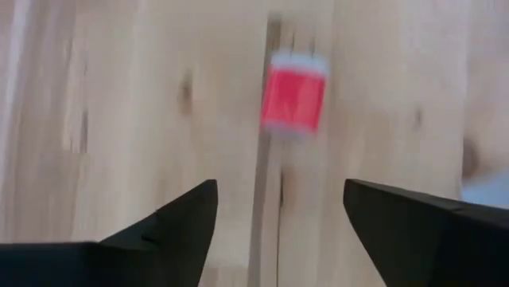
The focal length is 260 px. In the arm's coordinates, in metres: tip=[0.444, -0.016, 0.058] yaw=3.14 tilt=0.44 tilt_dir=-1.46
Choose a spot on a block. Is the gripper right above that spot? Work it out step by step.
Block: at (294, 100)
Where the gripper would land: (276, 181)
Gap right in the picture ≈ 0.009 m
Gap up in the picture ≈ 0.044 m
Picture right, in the arm's axes = (cos(yaw), sin(yaw)) = (cos(3.14), sin(3.14)) = (-1.000, 0.002)
Picture up, in the arm's axes = (-sin(yaw), cos(yaw)) = (-0.002, -1.000)
Move = gap right * picture right + gap up * picture up = 0.009 * (-1.000, 0.002) + 0.044 * (-0.002, -1.000) = (-0.009, -0.044) m
Goal = tip + move = (0.444, -0.016) + (-0.009, -0.044) = (0.435, -0.060) m
Length of the move = sqrt((-0.009)^2 + (-0.044)^2) = 0.045 m
Lined up (within 0.02 m)? 0.045 >= 0.02, so no
